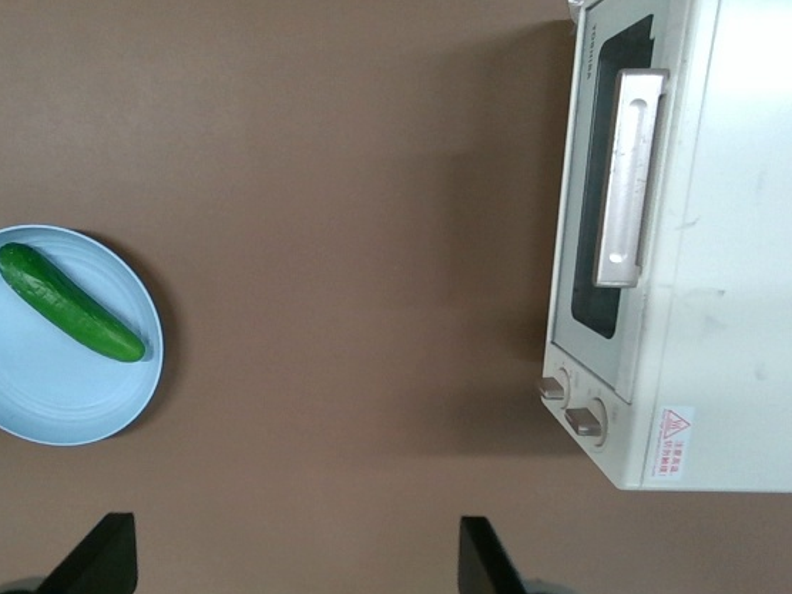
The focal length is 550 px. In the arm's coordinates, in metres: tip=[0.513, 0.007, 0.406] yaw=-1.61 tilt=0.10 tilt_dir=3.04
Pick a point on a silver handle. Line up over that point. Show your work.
Silver handle: at (638, 89)
Where the gripper would land: (336, 290)
Gap right in the image: about 0.189 m
Gap up in the image: about 0.150 m
Image right, in the arm's axes = (cos(yaw), sin(yaw)) = (cos(-1.61), sin(-1.61)) = (-0.039, -0.999)
Image up, in the arm's axes = (-sin(yaw), cos(yaw)) = (0.999, -0.039)
Move = gap right * image right + gap up * image up = 0.189 * (-0.039, -0.999) + 0.150 * (0.999, -0.039) = (0.142, -0.195) m
Goal = tip + move = (0.513, 0.007) + (0.142, -0.195) = (0.655, -0.188) m
Length of the move = sqrt(0.142^2 + (-0.195)^2) = 0.241 m
Lined up to begin with (within 0.02 m)? 0.241 >= 0.02, so no
